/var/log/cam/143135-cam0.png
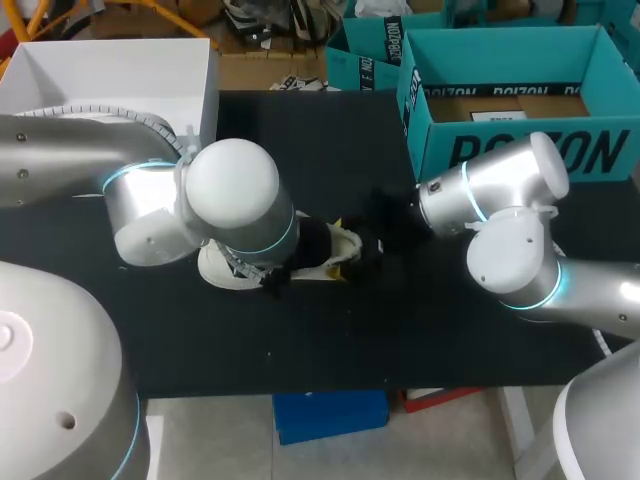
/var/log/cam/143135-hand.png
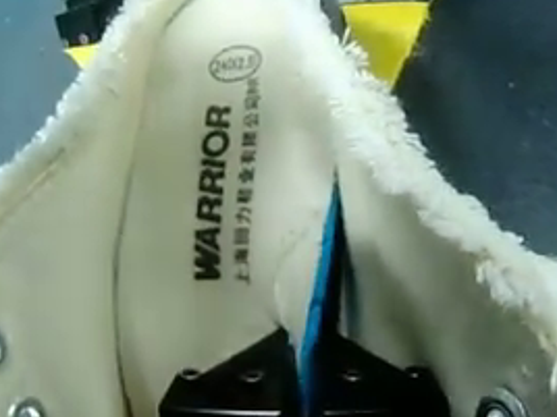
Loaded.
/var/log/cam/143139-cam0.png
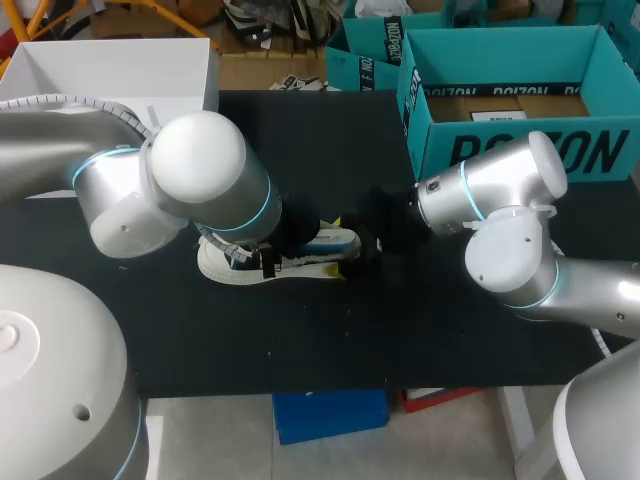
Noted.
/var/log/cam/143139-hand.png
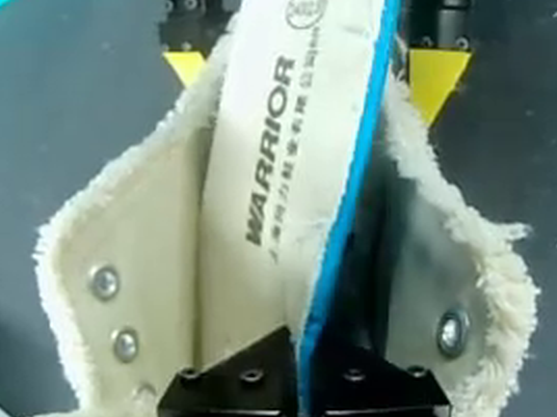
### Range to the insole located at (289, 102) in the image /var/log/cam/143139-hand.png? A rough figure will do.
5 inches

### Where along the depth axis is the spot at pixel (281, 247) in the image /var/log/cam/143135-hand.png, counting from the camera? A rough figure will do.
4 inches

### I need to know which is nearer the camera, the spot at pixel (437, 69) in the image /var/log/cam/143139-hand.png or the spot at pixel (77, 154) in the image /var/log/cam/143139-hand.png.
The spot at pixel (437, 69) in the image /var/log/cam/143139-hand.png

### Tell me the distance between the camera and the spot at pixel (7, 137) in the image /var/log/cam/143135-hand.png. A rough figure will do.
9 inches

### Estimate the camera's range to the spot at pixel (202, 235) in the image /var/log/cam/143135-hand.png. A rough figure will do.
4 inches

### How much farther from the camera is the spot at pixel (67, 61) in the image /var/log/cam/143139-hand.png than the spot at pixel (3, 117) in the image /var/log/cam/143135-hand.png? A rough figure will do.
2 inches

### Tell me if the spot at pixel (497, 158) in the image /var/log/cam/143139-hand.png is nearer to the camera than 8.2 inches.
Yes

